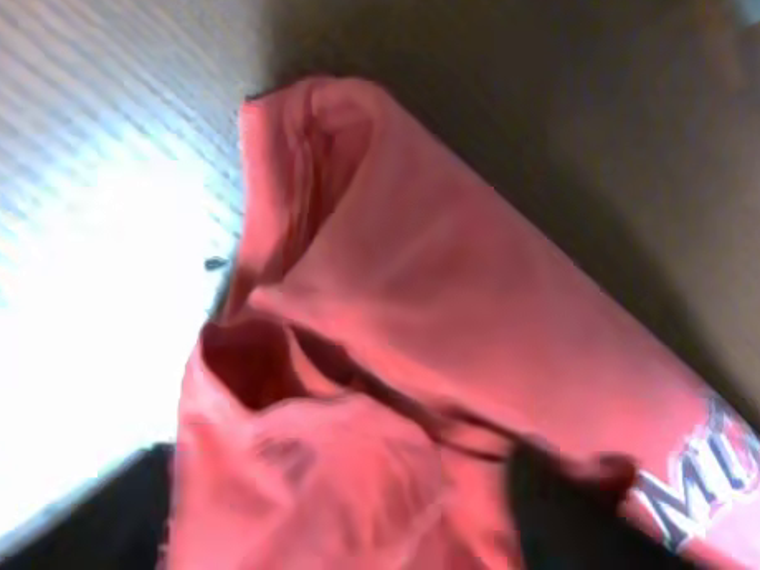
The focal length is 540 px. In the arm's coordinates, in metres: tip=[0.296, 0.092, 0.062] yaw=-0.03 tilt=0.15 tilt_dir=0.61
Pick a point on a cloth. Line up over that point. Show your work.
Cloth: pixel (413, 344)
Spot straight below the gripper: (315, 341)
Error right in the picture ~ 0.024 m
Error up in the picture ~ 0.003 m
Picture right, in the arm's axes = (cos(yaw), sin(yaw)) = (cos(-0.03), sin(-0.03)) = (1.000, -0.030)
Picture up, in the arm's axes = (-sin(yaw), cos(yaw)) = (0.030, 1.000)
Move = error right * picture right + error up * picture up = 0.024 * (1.000, -0.030) + 0.003 * (0.030, 1.000) = (0.024, 0.002) m
Goal = tip + move = (0.296, 0.092) + (0.024, 0.002) = (0.320, 0.094) m
Length of the move = sqrt(0.024**2 + 0.002**2) = 0.024 m
Lined up before moving (within 0.02 m)? 0.024 >= 0.02, so no
